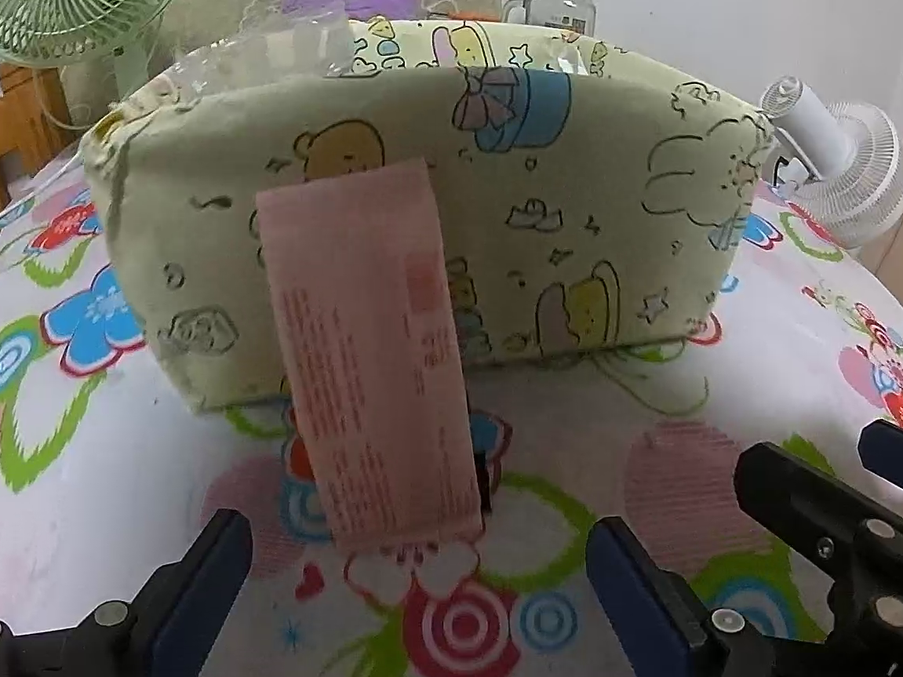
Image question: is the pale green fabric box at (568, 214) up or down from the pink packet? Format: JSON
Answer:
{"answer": "up"}
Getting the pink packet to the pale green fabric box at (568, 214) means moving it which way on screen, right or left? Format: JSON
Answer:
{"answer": "right"}
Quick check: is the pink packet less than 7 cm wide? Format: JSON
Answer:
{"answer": true}
